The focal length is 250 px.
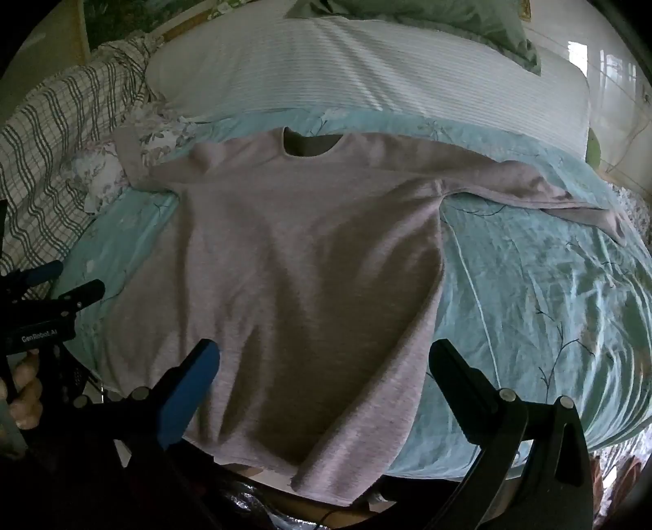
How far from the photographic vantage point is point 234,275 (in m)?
0.277

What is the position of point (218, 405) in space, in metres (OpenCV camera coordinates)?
(-0.098, 0.126, 0.191)

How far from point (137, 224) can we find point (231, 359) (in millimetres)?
391

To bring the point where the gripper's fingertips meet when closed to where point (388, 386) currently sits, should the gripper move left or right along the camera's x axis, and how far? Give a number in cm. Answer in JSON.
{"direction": "right", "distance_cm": 4.4}

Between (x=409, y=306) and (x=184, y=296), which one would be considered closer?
(x=409, y=306)

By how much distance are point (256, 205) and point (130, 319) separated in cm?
25.1

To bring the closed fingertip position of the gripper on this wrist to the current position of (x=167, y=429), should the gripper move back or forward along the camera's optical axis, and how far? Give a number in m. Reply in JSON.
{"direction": "back", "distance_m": 0.074}

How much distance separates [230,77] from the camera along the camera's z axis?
512 mm

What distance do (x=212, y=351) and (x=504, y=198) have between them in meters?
0.406

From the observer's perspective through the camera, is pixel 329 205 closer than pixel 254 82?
Yes

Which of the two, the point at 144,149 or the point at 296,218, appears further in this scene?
the point at 144,149

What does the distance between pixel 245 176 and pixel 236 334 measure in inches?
11.59

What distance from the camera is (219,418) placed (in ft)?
0.603

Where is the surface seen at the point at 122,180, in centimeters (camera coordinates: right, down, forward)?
(-57.1, -25.0, 50.4)

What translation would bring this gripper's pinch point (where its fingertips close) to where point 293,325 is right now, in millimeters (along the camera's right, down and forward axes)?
(-30, 17, 100)

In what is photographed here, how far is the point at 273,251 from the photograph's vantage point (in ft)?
0.981

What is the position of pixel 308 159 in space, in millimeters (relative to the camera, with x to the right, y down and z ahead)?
(-29, -200, 429)

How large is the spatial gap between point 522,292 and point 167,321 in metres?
0.402

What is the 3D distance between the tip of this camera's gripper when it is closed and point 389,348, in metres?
0.084

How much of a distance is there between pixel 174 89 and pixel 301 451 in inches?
37.50

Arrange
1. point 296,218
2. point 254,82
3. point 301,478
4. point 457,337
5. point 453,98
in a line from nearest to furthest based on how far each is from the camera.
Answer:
point 301,478 → point 457,337 → point 296,218 → point 453,98 → point 254,82

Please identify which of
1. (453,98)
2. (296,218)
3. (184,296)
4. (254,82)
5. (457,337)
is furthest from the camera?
(254,82)

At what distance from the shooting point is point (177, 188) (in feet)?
1.427

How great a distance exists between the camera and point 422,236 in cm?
26.5

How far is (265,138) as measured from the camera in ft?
1.634

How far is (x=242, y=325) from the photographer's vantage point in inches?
9.53

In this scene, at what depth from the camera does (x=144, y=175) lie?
546 millimetres
